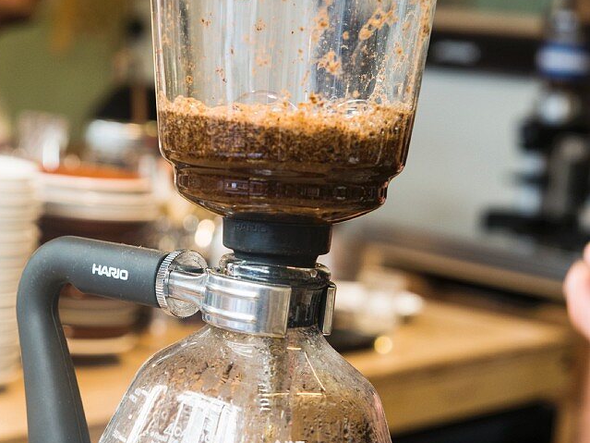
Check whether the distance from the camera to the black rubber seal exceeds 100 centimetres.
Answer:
No
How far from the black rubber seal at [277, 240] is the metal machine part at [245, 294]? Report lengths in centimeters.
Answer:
2.3
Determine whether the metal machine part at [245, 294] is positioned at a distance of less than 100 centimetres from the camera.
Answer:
Yes
